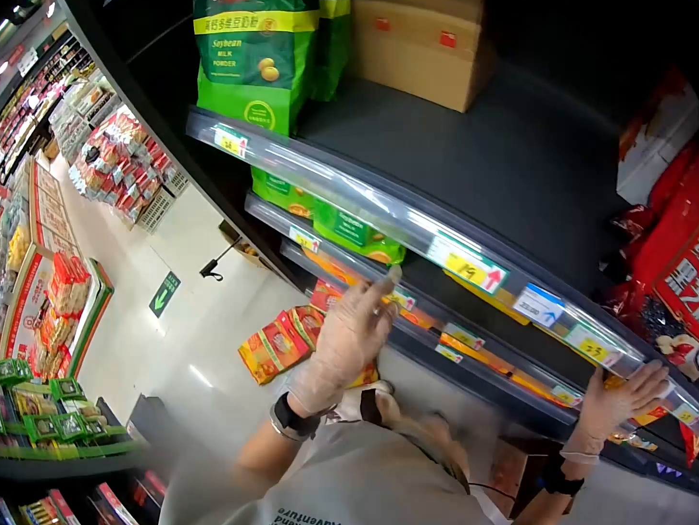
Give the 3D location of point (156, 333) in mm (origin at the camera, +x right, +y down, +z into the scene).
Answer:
(-1227, 434, 1549)

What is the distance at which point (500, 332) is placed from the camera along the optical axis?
507 mm

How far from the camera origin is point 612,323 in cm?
22.9

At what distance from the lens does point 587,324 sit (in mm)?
244

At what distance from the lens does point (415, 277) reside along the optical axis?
0.58 m

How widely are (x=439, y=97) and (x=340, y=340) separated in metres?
0.34

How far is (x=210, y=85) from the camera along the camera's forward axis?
0.36m

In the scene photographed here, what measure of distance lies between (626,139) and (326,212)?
1.855ft

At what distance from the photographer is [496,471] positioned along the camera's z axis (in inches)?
39.13

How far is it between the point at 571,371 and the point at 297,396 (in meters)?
0.52

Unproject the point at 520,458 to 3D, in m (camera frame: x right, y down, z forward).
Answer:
(0.657, 0.774, 0.830)

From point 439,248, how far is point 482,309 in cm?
28.1

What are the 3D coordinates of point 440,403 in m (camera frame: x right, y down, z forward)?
(0.409, 0.648, 1.207)

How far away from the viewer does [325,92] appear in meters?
0.38

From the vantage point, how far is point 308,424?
1.085 feet

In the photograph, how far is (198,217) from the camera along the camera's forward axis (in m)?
2.04

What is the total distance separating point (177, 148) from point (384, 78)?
0.41m
